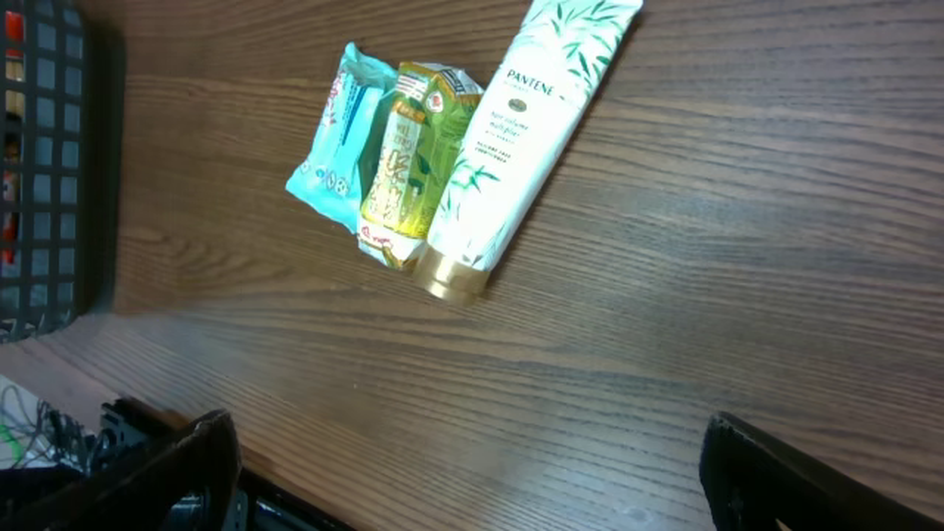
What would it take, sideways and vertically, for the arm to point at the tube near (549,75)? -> About 4.8 cm right and 5.4 cm up.
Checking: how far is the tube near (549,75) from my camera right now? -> It's about 29.0 cm away.
